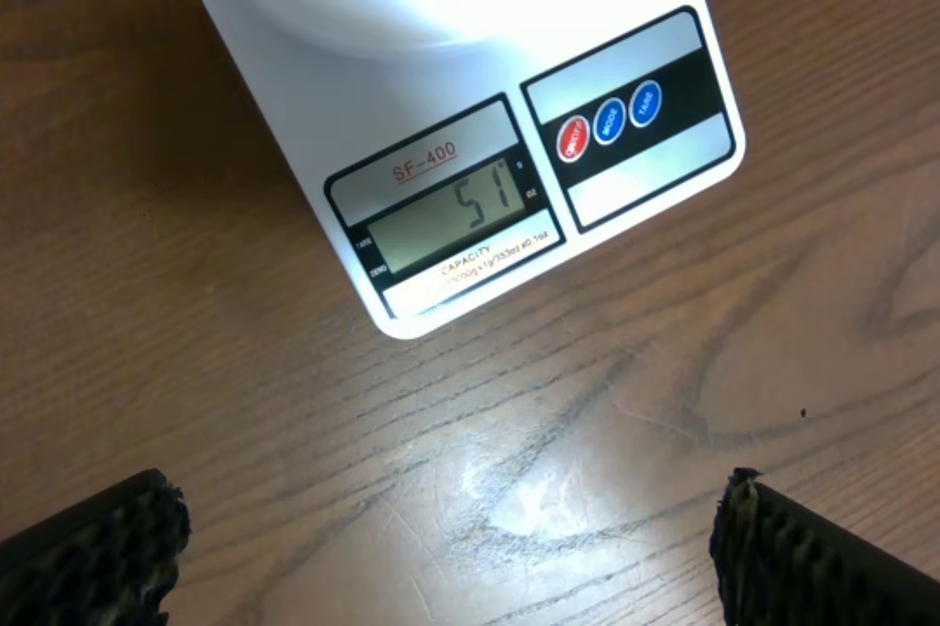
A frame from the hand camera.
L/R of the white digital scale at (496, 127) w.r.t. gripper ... Right
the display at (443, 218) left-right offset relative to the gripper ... 0.4 centimetres left
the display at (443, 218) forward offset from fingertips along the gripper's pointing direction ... 11.4 centimetres
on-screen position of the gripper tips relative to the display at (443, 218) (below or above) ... Below
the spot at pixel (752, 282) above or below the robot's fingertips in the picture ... Above
